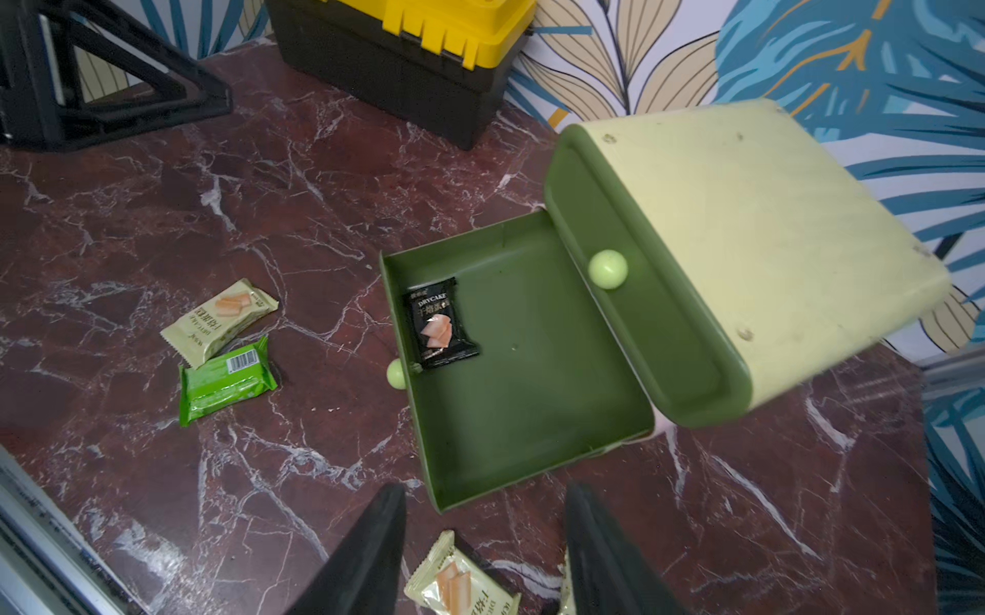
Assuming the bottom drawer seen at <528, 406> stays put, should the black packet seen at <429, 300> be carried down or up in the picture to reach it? down
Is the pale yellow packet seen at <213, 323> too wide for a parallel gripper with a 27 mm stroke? yes
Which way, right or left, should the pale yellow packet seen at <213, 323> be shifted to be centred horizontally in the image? right
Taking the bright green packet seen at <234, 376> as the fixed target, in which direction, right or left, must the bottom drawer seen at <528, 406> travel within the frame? left
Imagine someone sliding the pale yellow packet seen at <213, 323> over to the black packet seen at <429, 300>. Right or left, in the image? right
